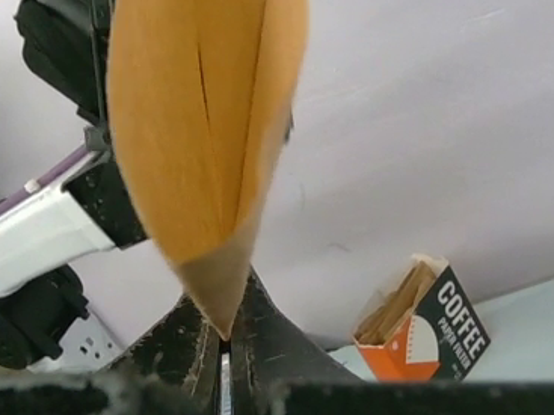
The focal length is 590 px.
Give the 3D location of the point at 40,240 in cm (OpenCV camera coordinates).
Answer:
(-16.8, 2.4, 40.7)

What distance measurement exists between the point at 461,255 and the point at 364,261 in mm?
130

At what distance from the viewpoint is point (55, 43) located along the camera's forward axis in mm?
296

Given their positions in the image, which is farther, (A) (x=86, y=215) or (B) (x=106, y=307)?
(B) (x=106, y=307)

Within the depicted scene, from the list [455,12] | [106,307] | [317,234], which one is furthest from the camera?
[106,307]

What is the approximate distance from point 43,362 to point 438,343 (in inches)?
16.62

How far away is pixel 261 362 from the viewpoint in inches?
3.26

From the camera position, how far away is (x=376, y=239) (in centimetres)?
82.4

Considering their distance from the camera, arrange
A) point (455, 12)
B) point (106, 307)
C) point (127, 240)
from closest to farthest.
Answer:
point (127, 240) → point (455, 12) → point (106, 307)

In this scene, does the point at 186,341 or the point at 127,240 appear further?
the point at 127,240

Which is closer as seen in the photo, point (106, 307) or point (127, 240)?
point (127, 240)

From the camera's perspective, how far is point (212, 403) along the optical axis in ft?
0.224

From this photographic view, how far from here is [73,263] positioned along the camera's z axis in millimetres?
889

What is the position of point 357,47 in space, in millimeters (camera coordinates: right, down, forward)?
(91, -184, 686)

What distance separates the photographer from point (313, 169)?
0.774m

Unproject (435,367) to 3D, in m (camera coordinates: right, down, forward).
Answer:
(0.176, 0.179, 0.676)

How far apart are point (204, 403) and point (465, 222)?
0.780m

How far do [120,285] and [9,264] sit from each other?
47.1cm

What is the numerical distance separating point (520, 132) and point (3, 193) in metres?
0.689

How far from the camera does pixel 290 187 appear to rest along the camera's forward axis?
0.791 meters

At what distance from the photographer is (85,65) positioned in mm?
301

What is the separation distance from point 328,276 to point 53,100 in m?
0.450

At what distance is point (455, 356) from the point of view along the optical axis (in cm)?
69.4
